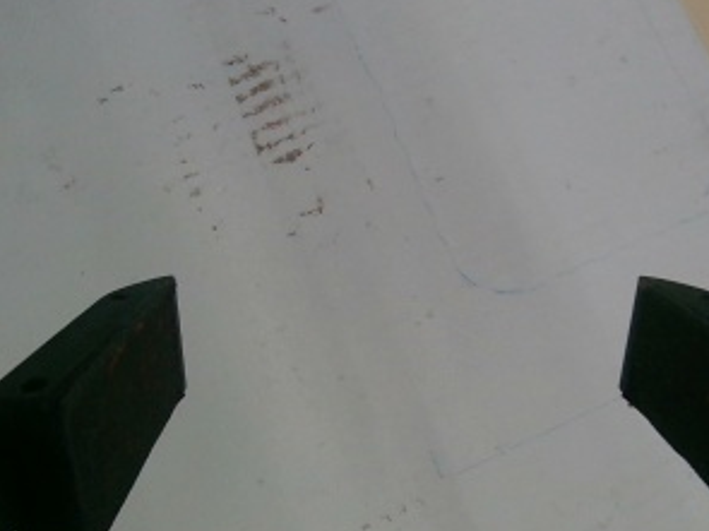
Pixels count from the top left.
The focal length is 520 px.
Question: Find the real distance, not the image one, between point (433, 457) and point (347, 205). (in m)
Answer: ~0.142 m

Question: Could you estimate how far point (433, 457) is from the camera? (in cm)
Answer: ~26.9 cm

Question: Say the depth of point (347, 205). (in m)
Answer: ~0.291 m

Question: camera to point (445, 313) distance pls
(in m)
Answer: ~0.284 m

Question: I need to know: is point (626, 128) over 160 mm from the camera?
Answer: Yes

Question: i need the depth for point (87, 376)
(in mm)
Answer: ~65 mm

